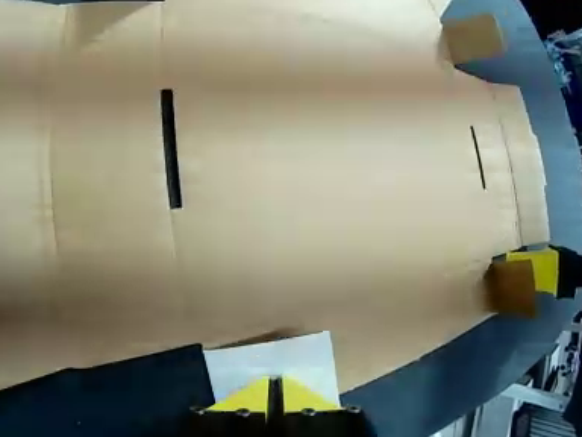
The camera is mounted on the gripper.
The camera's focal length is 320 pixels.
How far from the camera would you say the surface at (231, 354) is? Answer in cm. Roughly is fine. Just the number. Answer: 10
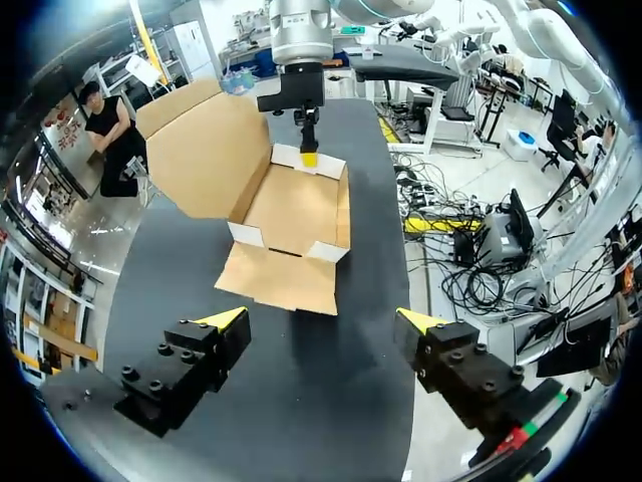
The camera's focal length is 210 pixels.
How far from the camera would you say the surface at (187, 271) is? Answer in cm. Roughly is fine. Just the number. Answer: 35
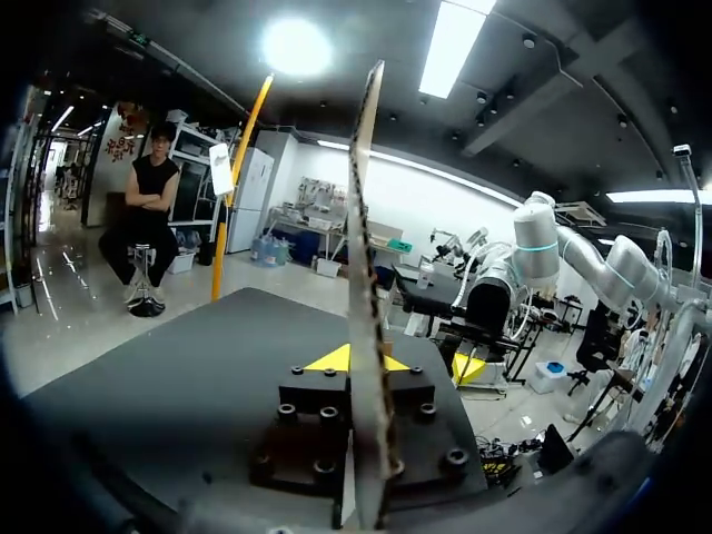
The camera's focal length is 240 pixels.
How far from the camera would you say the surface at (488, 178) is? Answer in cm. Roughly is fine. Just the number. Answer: 428
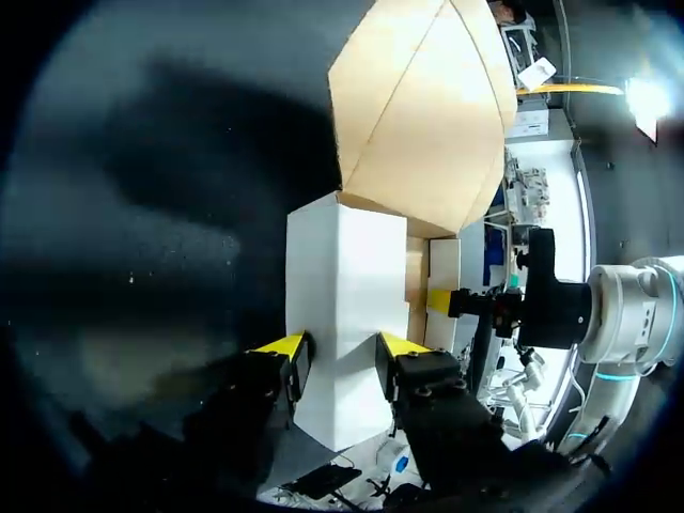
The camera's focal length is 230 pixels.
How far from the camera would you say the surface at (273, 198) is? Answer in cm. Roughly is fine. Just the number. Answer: 12
